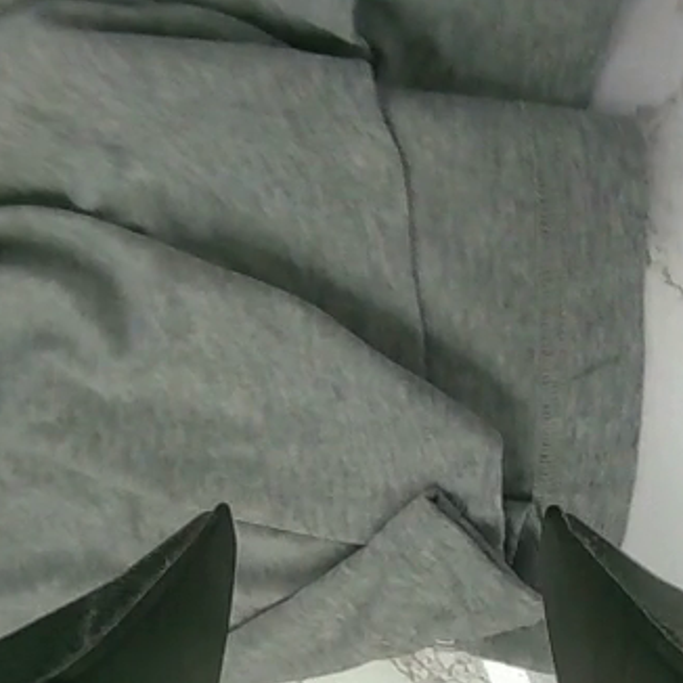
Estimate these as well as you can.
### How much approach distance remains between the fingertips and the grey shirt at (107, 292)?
That'd be 96 millimeters.

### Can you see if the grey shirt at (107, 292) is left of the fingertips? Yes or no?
yes

